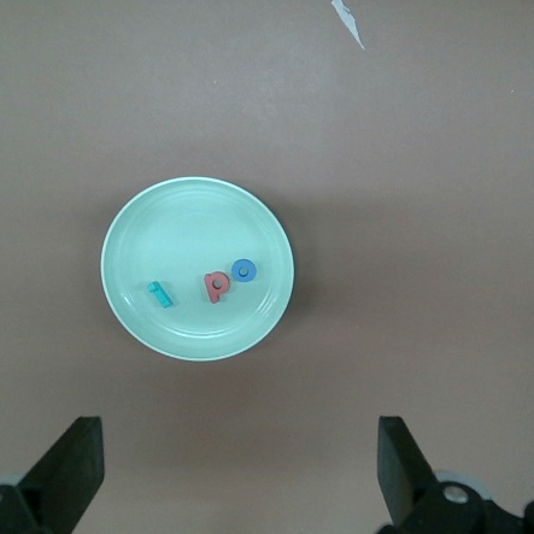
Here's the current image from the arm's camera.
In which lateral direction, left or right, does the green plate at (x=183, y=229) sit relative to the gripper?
left
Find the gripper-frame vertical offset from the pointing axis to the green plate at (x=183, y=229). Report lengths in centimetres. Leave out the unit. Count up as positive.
5.4
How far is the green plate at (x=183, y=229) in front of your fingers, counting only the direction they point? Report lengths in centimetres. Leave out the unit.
33.5
